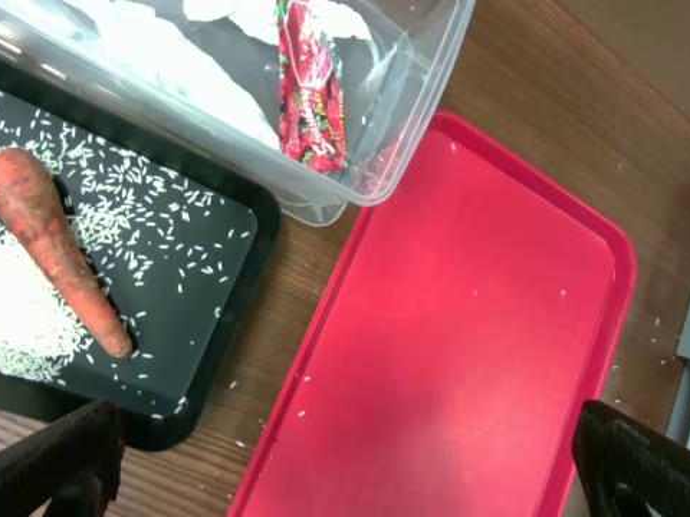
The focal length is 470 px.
If we only count the gripper's forward direction, how far is the carrot from the fingertips? Measure in centimeters. Number only.

18.7

If we only count the gripper's forward direction, how far is the red wrapper from the fingertips? Measure in centimeters. Number only.

30.2

To get my fingers lined up with the carrot, which way and how far do I move sideways? Measure in centimeters.

18.2 left

distance left right from fingers to the red wrapper? Measure in centimeters.

3.3 left

up or down, gripper frame, gripper line to the red wrapper, how far
Measure in centimeters.

3.0 up

